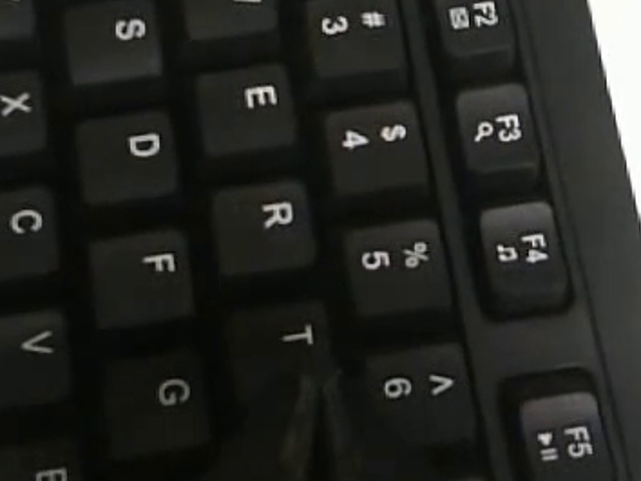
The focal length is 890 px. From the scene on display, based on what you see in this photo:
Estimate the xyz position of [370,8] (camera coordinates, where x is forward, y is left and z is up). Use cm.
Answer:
(14.3, -0.8, 3.7)

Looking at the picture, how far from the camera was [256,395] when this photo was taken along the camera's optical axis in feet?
0.43

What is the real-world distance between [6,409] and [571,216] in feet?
0.29

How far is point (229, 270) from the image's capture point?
0.13 m

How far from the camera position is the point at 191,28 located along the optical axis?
0.14 metres

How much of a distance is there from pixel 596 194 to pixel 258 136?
0.176 feet

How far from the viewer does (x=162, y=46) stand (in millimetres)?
143

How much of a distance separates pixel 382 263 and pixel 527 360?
1.03 inches

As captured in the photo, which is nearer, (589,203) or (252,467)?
(252,467)

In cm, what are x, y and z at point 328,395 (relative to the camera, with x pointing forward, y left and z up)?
(10.8, -0.1, -1.9)

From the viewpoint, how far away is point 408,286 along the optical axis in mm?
134

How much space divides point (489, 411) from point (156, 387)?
0.162 ft

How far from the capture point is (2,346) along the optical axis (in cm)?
13.2

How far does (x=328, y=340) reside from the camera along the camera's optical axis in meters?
0.13

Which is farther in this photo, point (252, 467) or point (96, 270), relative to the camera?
point (96, 270)

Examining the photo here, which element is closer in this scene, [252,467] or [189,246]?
[252,467]

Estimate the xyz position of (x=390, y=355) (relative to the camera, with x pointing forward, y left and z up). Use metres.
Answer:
(0.132, -0.010, -0.017)

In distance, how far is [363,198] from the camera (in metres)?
0.14

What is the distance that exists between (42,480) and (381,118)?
74 mm

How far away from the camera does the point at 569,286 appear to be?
0.14 metres
